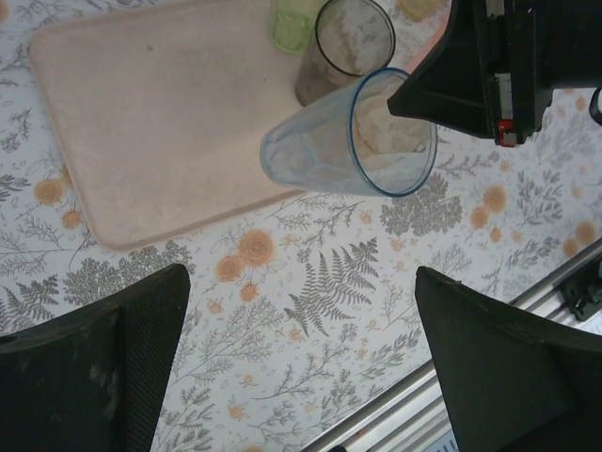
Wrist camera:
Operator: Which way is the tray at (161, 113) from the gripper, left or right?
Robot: Pretty sure it's left.
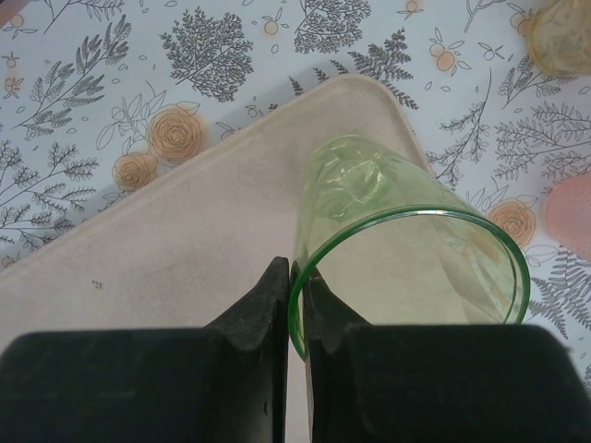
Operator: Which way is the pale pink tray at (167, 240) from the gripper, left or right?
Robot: Pretty sure it's left.
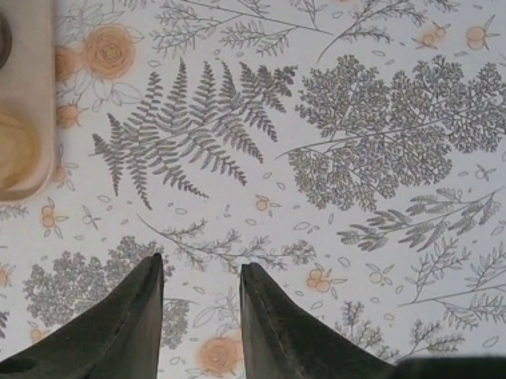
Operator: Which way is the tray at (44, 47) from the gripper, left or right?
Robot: Pretty sure it's left.
